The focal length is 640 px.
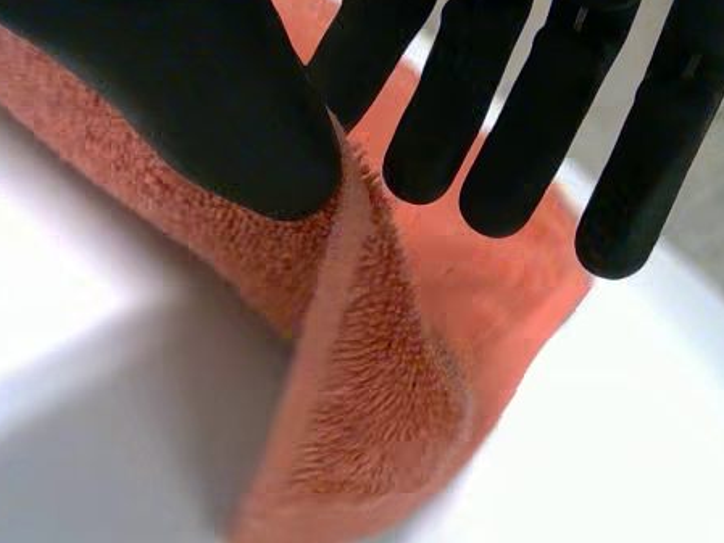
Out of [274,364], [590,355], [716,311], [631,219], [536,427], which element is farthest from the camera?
[716,311]

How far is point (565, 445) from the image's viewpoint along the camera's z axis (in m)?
0.23

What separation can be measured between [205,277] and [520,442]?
0.380 ft

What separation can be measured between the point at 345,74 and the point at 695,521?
0.720 ft

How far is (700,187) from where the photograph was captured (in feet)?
1.66

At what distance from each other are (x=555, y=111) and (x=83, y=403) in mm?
116

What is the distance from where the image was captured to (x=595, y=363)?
0.29m

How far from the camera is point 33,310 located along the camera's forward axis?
0.15 meters

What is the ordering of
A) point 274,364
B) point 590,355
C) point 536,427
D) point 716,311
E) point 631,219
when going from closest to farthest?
point 631,219
point 274,364
point 536,427
point 590,355
point 716,311

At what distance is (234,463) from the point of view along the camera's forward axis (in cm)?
14.9

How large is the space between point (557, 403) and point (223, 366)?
13.8 cm

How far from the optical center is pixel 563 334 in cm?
29.0

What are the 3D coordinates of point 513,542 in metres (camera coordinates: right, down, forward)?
(0.043, 0.076, 0.177)

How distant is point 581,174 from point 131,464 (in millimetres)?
483

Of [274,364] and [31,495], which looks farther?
[274,364]

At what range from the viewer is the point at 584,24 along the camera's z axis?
12.2 cm

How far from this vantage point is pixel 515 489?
0.19 meters

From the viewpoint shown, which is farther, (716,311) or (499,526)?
(716,311)

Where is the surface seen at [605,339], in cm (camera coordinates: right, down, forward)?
(12.4, 3.4, 31.4)

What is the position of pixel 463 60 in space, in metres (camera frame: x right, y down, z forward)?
(0.021, -0.043, 0.128)

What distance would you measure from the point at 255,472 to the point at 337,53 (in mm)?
95

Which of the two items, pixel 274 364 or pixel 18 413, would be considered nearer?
pixel 18 413

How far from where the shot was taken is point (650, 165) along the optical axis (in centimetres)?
11.6
